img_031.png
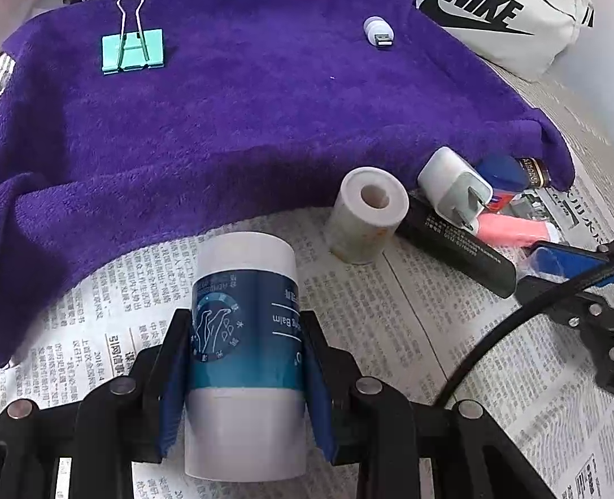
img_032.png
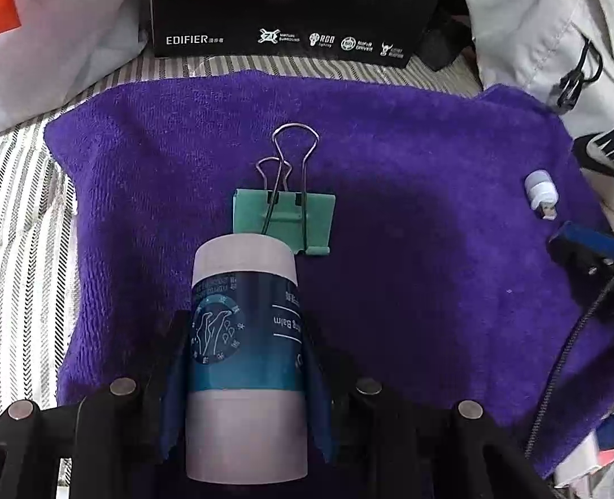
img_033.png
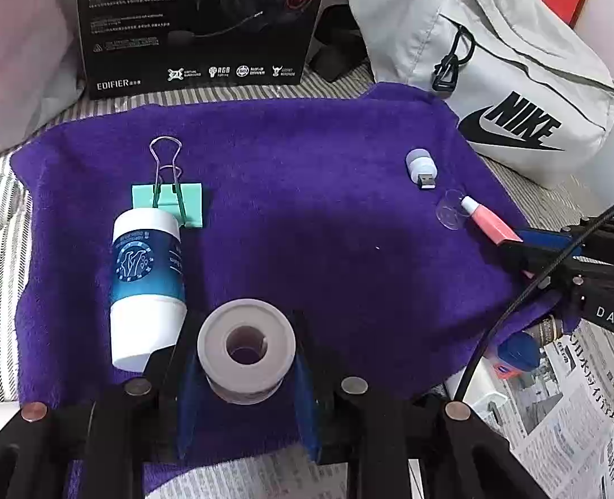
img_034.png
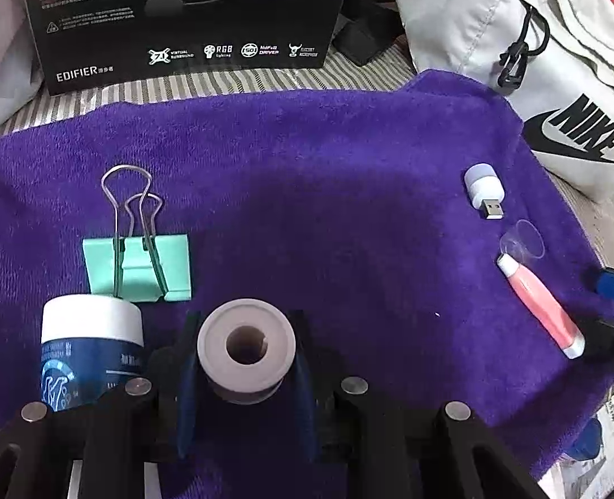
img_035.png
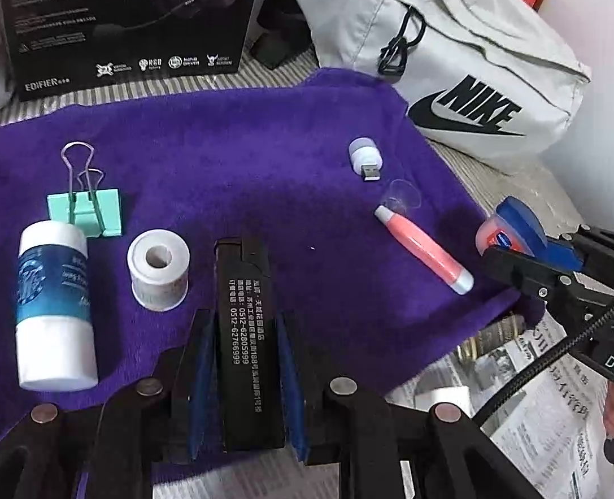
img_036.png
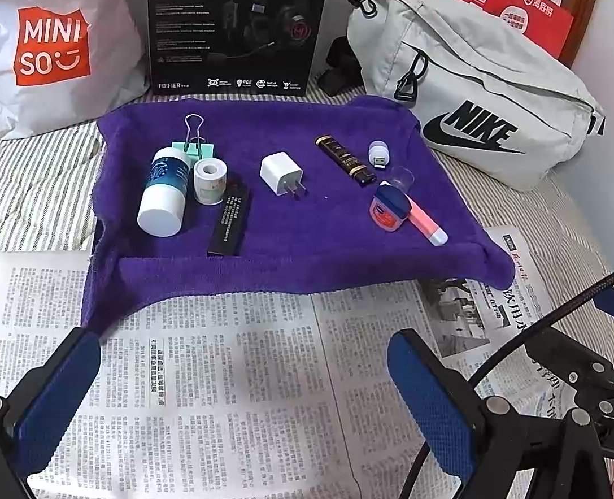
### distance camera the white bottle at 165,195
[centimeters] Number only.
24.8

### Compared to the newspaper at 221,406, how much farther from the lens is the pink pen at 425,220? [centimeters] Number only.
12.1

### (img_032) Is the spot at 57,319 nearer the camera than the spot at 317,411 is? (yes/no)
No.

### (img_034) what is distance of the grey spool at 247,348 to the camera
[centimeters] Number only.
10.9

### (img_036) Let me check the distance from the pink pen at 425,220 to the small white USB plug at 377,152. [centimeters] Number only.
9.3

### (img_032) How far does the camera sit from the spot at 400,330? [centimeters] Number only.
14.7

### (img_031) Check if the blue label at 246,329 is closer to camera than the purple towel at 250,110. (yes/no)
Yes.

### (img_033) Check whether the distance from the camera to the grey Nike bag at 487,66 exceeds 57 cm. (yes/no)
No.

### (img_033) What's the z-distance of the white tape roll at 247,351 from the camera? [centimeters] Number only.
11.3

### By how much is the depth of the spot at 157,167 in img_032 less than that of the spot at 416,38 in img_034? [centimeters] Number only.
11.4

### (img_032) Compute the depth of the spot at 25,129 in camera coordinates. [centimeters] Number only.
14.7

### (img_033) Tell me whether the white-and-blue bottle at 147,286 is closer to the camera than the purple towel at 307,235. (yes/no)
Yes.

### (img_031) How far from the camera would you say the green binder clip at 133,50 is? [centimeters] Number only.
17.6

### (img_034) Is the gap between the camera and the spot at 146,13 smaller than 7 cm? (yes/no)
No.

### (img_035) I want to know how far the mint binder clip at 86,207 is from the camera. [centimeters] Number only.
15.6

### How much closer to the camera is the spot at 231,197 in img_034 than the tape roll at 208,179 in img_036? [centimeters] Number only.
11.4

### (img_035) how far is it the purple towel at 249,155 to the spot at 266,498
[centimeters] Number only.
21.4

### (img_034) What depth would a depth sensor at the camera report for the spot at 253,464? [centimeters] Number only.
10.8

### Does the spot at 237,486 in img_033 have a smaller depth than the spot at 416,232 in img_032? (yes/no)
Yes.

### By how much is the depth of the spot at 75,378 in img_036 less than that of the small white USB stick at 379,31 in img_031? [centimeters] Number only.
16.9

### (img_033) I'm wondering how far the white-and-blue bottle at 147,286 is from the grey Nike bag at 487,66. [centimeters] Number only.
33.1

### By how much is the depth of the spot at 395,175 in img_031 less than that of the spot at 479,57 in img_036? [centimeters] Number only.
20.1

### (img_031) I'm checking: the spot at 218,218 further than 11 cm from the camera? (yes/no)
Yes.

